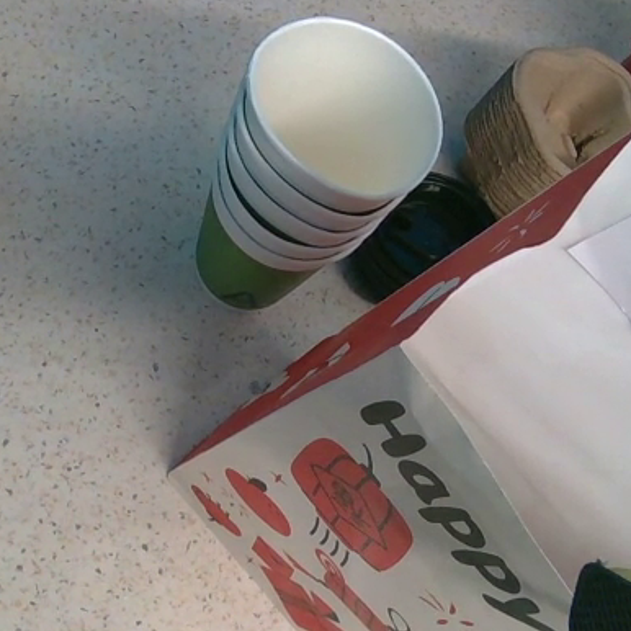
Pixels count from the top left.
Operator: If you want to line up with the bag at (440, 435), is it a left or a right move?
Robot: Right, as far as I can tell.
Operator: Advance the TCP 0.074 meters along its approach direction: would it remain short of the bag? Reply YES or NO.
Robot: NO
